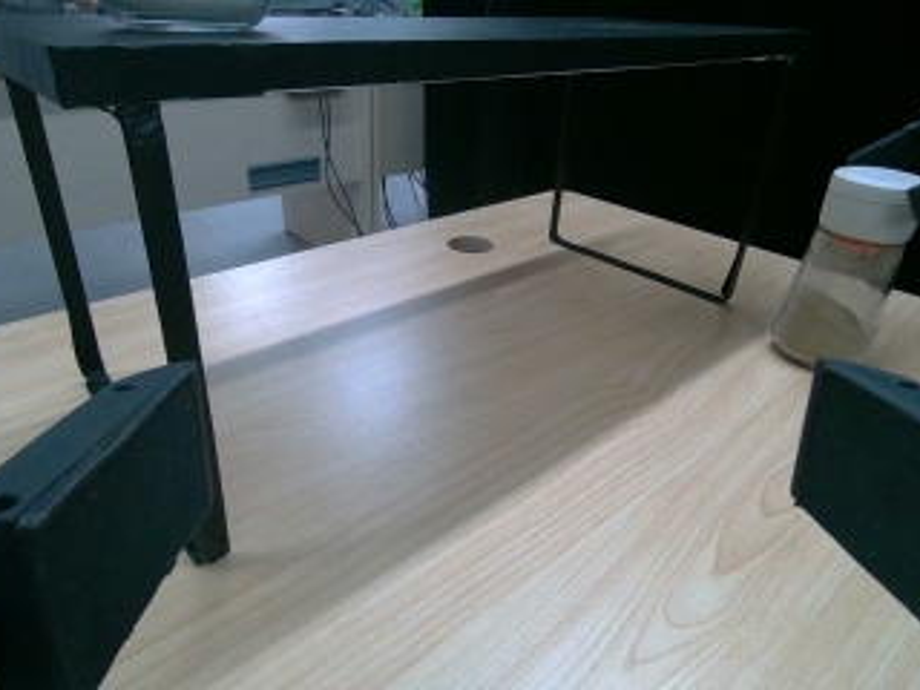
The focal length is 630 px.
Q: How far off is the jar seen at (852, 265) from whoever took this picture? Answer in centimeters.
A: 52 cm.
